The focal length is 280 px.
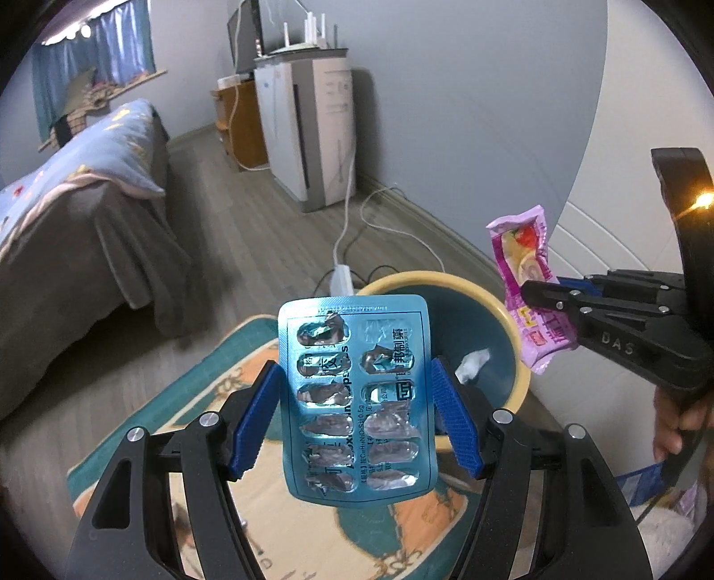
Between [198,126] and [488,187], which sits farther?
[198,126]

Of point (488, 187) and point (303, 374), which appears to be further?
point (488, 187)

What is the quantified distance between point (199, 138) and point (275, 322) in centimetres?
268.1

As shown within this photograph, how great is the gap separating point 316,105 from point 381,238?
492mm

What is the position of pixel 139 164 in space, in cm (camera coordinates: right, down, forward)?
(-63.2, -37.6, 53.6)

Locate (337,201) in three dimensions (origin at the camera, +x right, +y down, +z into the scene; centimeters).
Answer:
(-8.2, -36.1, 102.6)

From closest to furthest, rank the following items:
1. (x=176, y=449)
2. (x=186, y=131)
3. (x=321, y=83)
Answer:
(x=176, y=449), (x=321, y=83), (x=186, y=131)

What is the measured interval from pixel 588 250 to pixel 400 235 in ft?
2.074

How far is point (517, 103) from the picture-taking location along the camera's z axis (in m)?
0.396

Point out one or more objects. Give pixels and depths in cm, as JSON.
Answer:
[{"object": "blister pack", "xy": [355, 397], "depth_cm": 10.6}]

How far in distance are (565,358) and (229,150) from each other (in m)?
1.734

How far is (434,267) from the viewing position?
785 millimetres

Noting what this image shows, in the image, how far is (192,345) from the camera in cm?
62.3

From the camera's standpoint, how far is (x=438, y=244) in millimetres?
826

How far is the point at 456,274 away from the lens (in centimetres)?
76.4

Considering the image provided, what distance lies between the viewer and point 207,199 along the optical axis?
3.711 ft

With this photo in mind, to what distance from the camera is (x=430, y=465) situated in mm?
99

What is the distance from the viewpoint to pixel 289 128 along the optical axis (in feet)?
2.445
